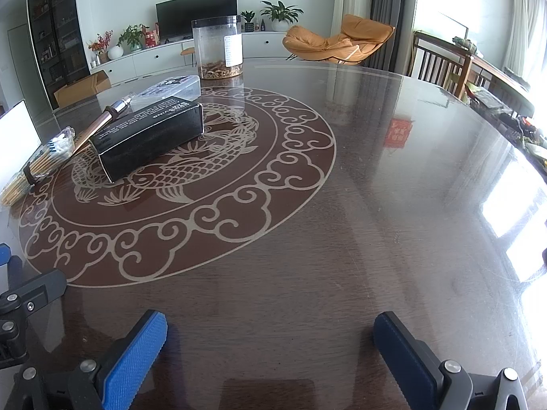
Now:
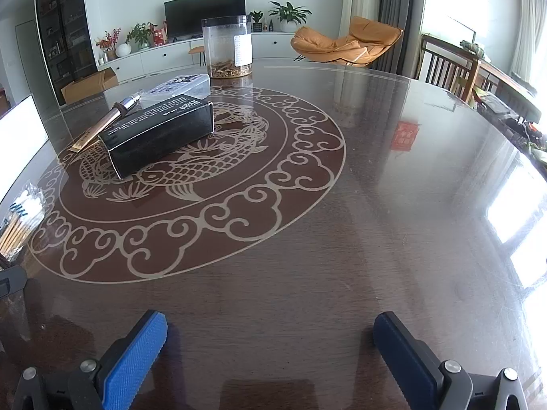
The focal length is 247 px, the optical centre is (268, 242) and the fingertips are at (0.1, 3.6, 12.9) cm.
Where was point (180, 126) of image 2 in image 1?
[169, 128]
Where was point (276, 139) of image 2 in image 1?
[266, 139]
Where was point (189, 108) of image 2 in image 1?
[178, 110]
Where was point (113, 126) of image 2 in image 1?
[104, 129]
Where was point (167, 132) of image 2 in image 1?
[157, 134]
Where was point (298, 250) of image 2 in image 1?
[287, 250]
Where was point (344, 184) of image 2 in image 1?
[334, 182]
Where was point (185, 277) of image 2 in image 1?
[176, 279]
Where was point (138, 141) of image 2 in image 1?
[129, 144]
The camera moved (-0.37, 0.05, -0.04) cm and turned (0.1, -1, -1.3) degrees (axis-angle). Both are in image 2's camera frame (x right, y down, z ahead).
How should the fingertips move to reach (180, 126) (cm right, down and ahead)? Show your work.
In image 1: (169, 128)
Lens distortion: too large to triangulate
Estimated depth ≈ 19.2 cm
Right of the camera ≈ -7.9 cm
Down from the camera ≈ -10.4 cm
Offset = (right, down, depth) - fingertips = (-7.9, -10.4, 19.2) - (0.1, 3.6, 12.9) = (-8.0, -14.0, 6.3) cm
Between the fingers? no
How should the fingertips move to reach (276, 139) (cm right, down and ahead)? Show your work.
In image 1: (266, 139)
Lens distortion: small
Corrected for the turn = (266, 139) rotated by (-0.1, 1, 1.3) degrees = (273, 140)
Parallax in x = 273 - 276 = -3 px, too small to triangulate
Estimated depth ≈ 21.6 cm
Right of the camera ≈ 0.8 cm
Down from the camera ≈ -9.6 cm
Offset = (right, down, depth) - fingertips = (0.8, -9.6, 21.6) - (0.1, 3.6, 12.9) = (0.7, -13.2, 8.7) cm
Between the fingers? no
